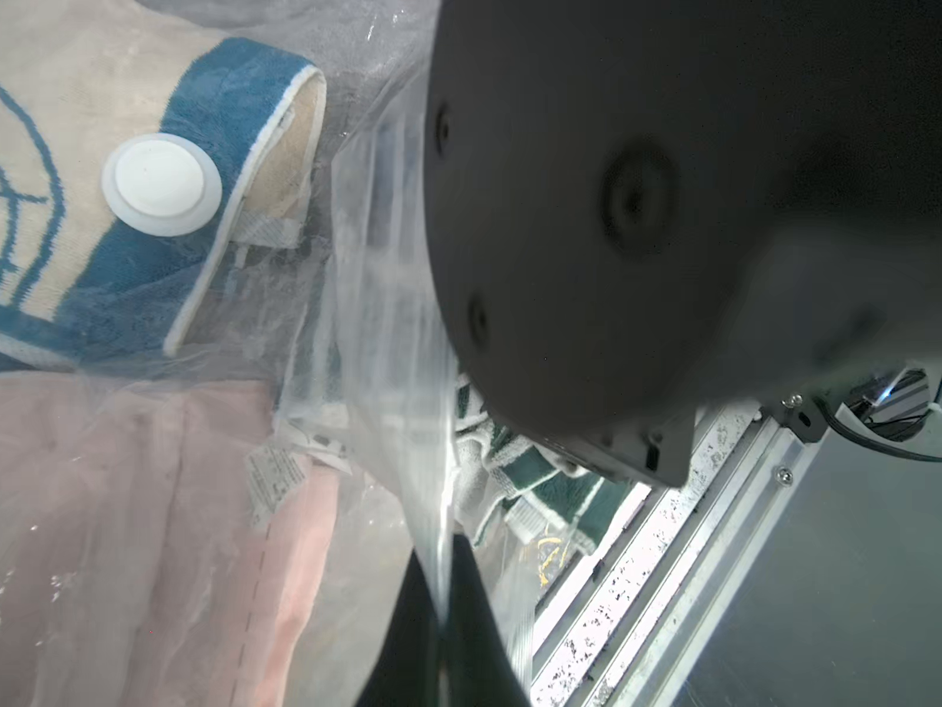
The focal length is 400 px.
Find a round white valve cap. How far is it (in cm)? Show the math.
Pixel: (160, 184)
Opposite edges: (106, 162), (218, 207)
Span in pixels = √((218 − 106)² + (207 − 162)²) = 121 px
True span ≈ 6.9 cm
Distance from the camera = focal length × true span / span in pixels = 400 × 6.9 / 121 = 22.8 cm
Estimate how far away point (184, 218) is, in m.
0.222
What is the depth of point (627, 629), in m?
0.238
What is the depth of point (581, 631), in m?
0.234
